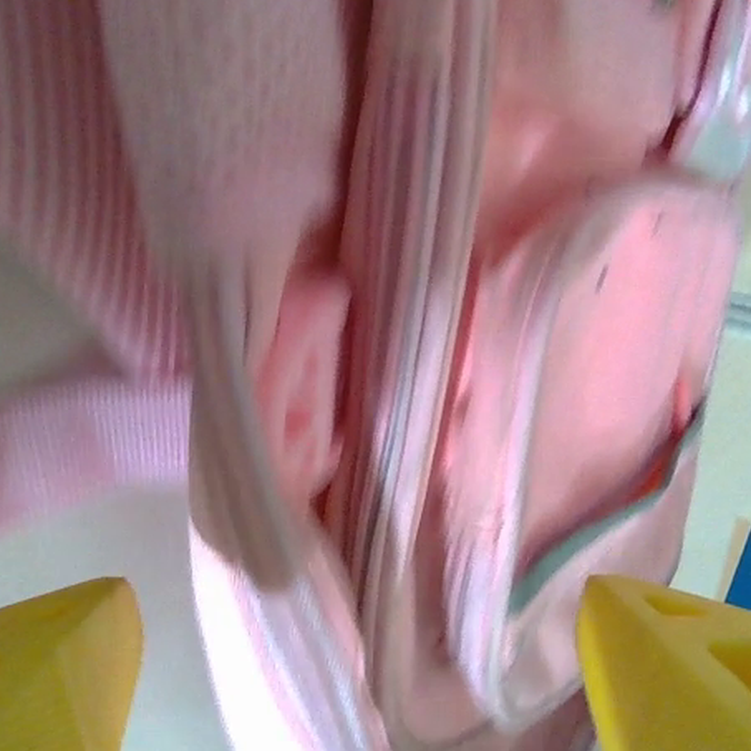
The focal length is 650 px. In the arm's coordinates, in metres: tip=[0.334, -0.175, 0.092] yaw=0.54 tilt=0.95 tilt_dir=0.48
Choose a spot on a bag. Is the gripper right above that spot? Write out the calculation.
Bag: pixel (433, 199)
Where the gripper would land: (254, 553)
Gap right in the picture ~ 0.039 m
Gap up in the picture ~ 0.049 m
Picture right, in the arm's axes = (cos(yaw), sin(yaw)) = (cos(0.54), sin(0.54)) = (0.858, 0.514)
Picture up, in the arm's axes = (-sin(yaw), cos(yaw)) = (-0.514, 0.858)
Move = gap right * picture right + gap up * picture up = 0.039 * (0.858, 0.514) + 0.049 * (-0.514, 0.858) = (0.008, 0.062) m
Goal = tip + move = (0.334, -0.175) + (0.008, 0.062) = (0.342, -0.113) m
Distance to move = sqrt(0.008**2 + 0.062**2) = 0.063 m
Lined up (within 0.02 m)? 0.063 >= 0.02, so no
